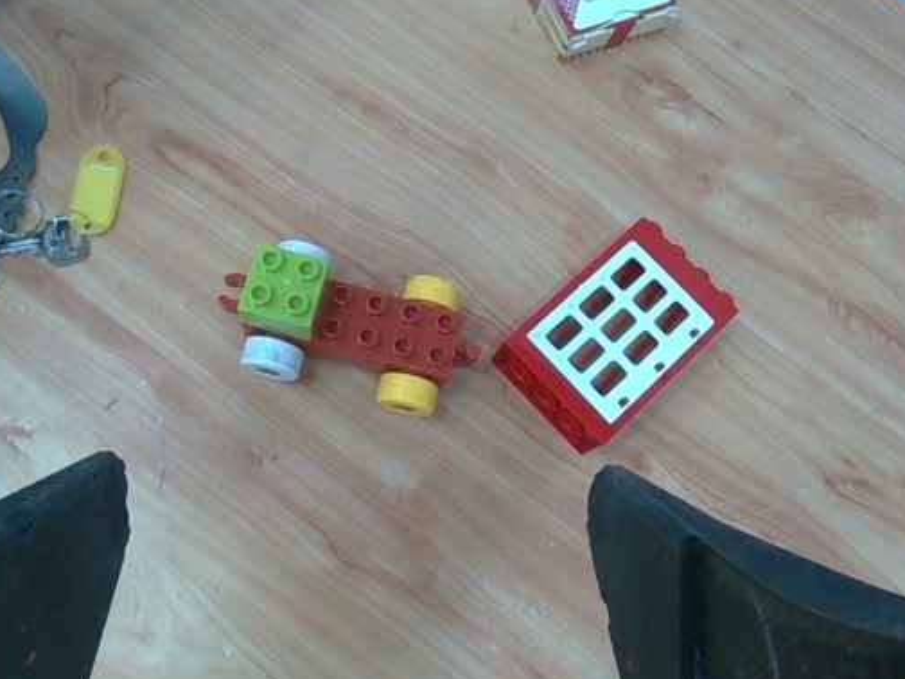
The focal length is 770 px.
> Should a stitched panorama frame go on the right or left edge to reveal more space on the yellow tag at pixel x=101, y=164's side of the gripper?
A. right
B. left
B
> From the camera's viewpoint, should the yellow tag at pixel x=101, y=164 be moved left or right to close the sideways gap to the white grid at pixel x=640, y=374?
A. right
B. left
A
